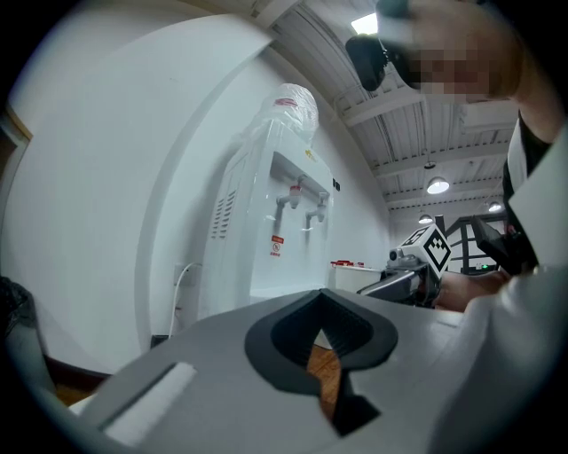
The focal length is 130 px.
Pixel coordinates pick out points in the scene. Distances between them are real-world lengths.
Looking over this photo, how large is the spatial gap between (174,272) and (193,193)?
1.086 feet

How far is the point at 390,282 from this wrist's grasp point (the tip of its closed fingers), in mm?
142

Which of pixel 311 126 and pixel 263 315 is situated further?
pixel 311 126

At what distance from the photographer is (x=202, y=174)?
1.693 ft

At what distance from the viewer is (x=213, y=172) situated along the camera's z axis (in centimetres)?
55.0

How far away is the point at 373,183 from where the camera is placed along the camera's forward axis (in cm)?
301.5

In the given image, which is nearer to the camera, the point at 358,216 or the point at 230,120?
the point at 230,120

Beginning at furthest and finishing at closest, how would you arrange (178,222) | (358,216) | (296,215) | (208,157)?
(358,216)
(208,157)
(178,222)
(296,215)

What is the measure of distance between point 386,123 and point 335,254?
2.678 m

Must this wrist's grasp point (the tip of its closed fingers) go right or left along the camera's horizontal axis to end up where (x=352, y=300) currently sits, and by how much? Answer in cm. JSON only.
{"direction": "right", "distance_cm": 3.7}

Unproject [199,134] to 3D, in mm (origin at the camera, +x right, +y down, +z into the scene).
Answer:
(-421, -442, 495)

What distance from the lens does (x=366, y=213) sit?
7.388 feet

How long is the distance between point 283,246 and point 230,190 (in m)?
0.210

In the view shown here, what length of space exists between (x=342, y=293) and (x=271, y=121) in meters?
0.380

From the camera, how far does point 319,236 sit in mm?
425

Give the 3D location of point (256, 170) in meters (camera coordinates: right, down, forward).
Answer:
(-0.060, -0.111, 0.250)

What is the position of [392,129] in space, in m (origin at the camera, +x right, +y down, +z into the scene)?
(2.084, -1.925, 1.890)

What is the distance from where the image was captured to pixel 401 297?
141mm

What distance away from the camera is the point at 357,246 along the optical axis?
180.4 cm

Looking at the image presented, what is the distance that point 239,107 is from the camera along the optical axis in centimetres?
64.7

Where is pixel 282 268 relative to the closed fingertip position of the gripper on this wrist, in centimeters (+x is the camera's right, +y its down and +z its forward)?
(-2.0, 4.7, 20.5)

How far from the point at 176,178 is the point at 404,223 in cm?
715.1

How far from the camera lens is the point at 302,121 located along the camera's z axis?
414 mm

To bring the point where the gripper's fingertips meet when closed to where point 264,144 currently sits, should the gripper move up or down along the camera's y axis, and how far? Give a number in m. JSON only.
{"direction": "up", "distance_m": 0.235}

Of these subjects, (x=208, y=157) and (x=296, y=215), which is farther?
(x=208, y=157)

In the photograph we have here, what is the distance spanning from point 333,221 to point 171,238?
1.287 m

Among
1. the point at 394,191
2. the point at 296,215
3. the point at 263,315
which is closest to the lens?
the point at 263,315
